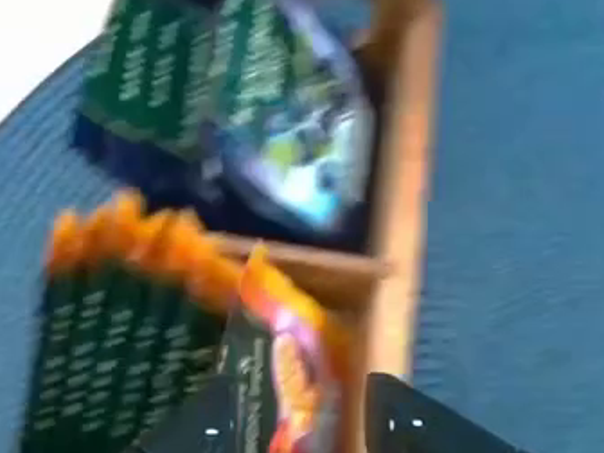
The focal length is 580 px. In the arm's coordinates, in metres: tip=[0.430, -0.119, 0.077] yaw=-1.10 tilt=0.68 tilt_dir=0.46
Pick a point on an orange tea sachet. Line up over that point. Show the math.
Orange tea sachet: pixel (284, 412)
Spot straight below the gripper: (278, 415)
Gap right in the image ~ 0.002 m
Gap up in the image ~ 0.001 m
Image right, in the arm's axes = (cos(yaw), sin(yaw)) = (cos(-1.10), sin(-1.10)) = (0.454, -0.891)
Image up, in the arm's axes = (-sin(yaw), cos(yaw)) = (0.891, 0.454)
Move = gap right * image right + gap up * image up = 0.002 * (0.454, -0.891) + 0.001 * (0.891, 0.454) = (0.002, -0.001) m
Goal = tip + move = (0.430, -0.119) + (0.002, -0.001) = (0.432, -0.120) m
Length of the move = sqrt(0.002**2 + (-0.001)**2) = 0.002 m
Already lined up (within 0.02 m)? 0.002 < 0.02, so yes
